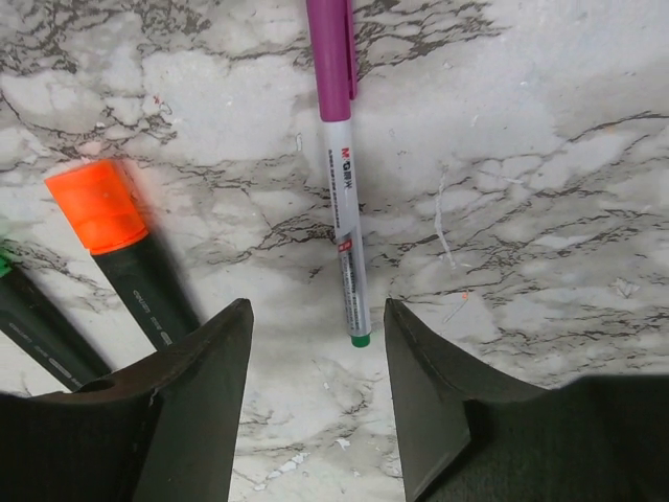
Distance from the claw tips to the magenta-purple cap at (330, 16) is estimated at 9.7 cm.
